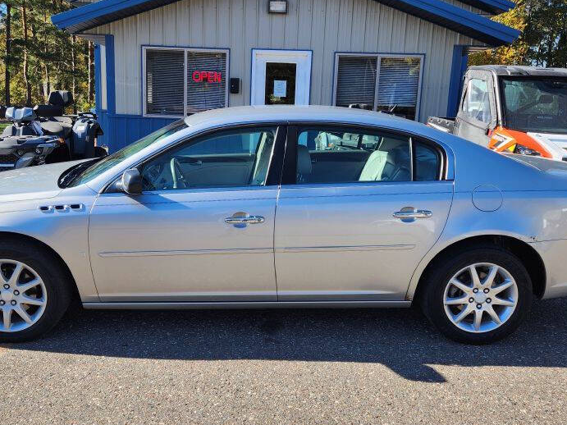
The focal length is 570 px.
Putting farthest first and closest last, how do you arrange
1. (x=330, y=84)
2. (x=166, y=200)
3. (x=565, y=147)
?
1. (x=330, y=84)
2. (x=565, y=147)
3. (x=166, y=200)

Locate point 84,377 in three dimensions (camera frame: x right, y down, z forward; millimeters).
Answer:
(-1187, 983, 3371)

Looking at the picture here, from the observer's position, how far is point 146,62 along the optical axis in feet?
33.4

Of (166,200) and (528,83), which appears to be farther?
(528,83)

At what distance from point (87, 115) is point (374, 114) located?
23.6 ft

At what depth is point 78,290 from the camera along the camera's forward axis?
148 inches

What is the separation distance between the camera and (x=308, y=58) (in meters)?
10.5

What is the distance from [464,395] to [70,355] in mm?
2421

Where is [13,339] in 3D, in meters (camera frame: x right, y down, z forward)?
(-1.78, 0.84, 3.73)

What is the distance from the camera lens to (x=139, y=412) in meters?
3.04

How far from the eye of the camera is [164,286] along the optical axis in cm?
378

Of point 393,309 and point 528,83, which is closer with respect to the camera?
point 393,309

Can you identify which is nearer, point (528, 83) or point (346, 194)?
point (346, 194)

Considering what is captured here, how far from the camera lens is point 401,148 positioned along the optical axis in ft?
13.1

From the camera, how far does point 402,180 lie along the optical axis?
3912 mm

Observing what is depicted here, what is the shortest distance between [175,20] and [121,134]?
227cm

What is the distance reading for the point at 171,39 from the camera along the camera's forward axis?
33.2ft

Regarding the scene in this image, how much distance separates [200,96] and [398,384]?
26.4 feet

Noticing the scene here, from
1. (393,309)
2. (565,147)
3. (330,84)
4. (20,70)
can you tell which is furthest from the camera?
(20,70)

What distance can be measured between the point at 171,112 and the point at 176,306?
23.4 feet

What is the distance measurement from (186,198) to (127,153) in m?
0.75

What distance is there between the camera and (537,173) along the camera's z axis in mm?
4014

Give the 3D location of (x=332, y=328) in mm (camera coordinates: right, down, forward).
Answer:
(356, 846, 4195)
